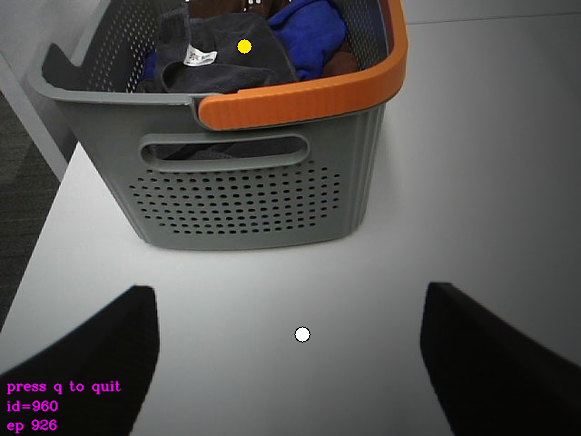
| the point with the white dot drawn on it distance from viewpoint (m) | 0.37 |
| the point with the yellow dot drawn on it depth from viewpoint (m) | 0.50 |
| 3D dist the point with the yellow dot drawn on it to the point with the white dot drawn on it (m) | 0.32 |
